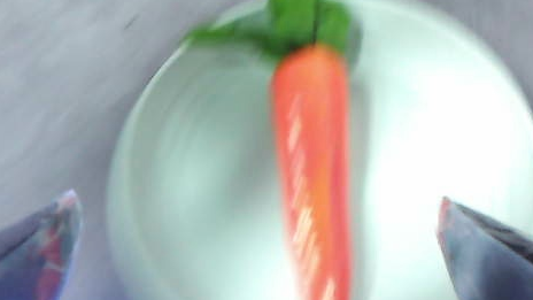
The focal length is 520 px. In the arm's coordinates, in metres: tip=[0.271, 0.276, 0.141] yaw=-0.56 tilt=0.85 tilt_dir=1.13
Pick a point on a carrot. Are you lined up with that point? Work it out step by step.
Carrot: at (302, 37)
Going straight down, the gripper lands at: (292, 284)
Offset right in the image ≈ 0.010 m
Offset up in the image ≈ 0.115 m
Image right, in the arm's axes = (cos(yaw), sin(yaw)) = (cos(-0.56), sin(-0.56)) = (0.847, -0.531)
Image up, in the arm's axes = (-sin(yaw), cos(yaw)) = (0.531, 0.847)
Move = offset right × image right + offset up × image up = 0.010 × (0.847, -0.531) + 0.115 × (0.531, 0.847) = (0.070, 0.092) m
Goal = tip + move = (0.271, 0.276) + (0.070, 0.092) = (0.341, 0.368) m
Length of the move = √(0.070² + 0.092²) = 0.116 m
Lined up (within 0.02 m)? 0.116 ≥ 0.02, so no
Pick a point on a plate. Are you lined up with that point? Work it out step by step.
Plate: at (442, 124)
Going straight down, the gripper lands at: (292, 284)
Offset right in the image ≈ 0.078 m
Offset up in the image ≈ 0.075 m
Image right, in the arm's axes = (cos(yaw), sin(yaw)) = (cos(-0.56), sin(-0.56)) = (0.847, -0.531)
Image up, in the arm's axes = (-sin(yaw), cos(yaw)) = (0.531, 0.847)
Move = offset right × image right + offset up × image up = 0.078 × (0.847, -0.531) + 0.075 × (0.531, 0.847) = (0.106, 0.022) m
Goal = tip + move = (0.271, 0.276) + (0.106, 0.022) = (0.377, 0.298) m
Length of the move = √(0.106² + 0.022²) = 0.108 m
Lined up (within 0.02 m)? 0.108 ≥ 0.02, so no
